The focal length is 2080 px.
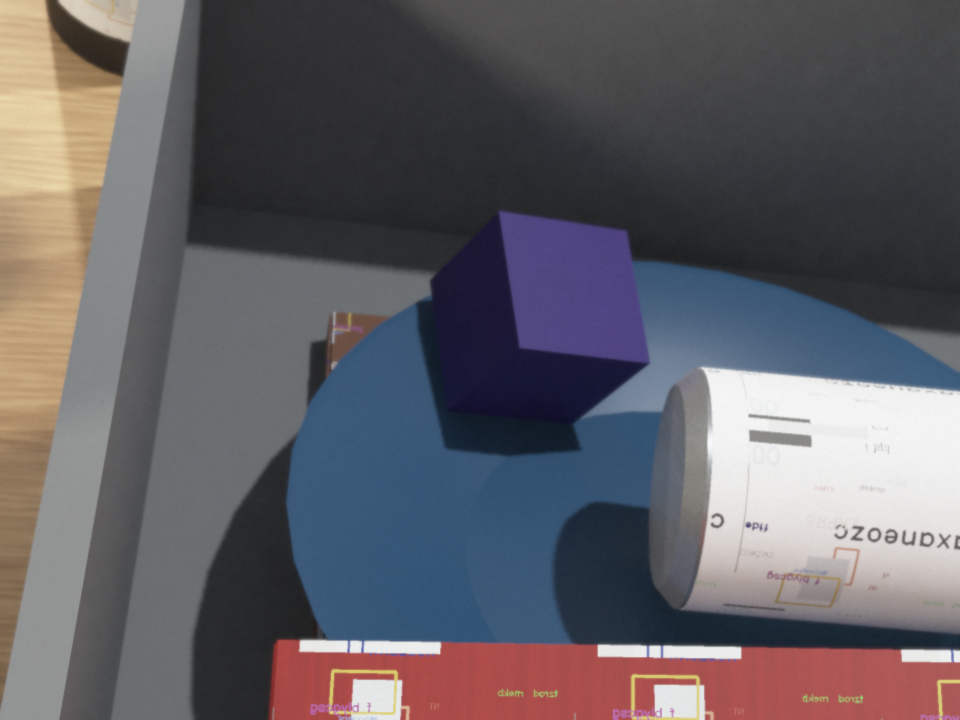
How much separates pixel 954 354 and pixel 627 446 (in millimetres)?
114

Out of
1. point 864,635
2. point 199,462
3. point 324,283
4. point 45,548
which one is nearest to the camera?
point 45,548

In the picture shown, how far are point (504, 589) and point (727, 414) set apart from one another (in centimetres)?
7.0

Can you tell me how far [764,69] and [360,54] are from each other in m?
0.101

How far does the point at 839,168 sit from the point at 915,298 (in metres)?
0.057

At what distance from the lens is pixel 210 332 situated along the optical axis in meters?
0.543

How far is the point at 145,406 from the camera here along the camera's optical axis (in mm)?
470

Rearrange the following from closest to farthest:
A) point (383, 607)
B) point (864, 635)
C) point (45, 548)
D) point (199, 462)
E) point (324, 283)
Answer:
point (45, 548) < point (383, 607) < point (864, 635) < point (199, 462) < point (324, 283)

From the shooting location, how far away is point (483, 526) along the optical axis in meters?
0.485

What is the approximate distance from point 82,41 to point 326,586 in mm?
220

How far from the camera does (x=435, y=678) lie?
0.378m

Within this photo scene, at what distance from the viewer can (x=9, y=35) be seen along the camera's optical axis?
1.971 ft

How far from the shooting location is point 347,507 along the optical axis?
46.6 cm

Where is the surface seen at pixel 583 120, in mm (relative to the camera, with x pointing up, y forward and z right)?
(62, 537, 27)

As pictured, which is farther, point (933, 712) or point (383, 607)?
point (383, 607)

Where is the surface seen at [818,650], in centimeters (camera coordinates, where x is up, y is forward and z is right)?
(-5.2, 37.6, 6.1)

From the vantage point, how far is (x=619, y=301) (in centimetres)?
49.4

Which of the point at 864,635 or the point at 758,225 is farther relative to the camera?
the point at 758,225

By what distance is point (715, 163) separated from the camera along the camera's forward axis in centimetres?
54.8

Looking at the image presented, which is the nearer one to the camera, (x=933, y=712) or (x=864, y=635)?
(x=933, y=712)

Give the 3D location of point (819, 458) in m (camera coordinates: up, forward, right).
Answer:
(-0.020, 0.433, 0.071)

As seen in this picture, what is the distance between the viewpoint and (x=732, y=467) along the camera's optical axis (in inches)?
16.96

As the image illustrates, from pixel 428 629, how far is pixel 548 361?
0.236 ft
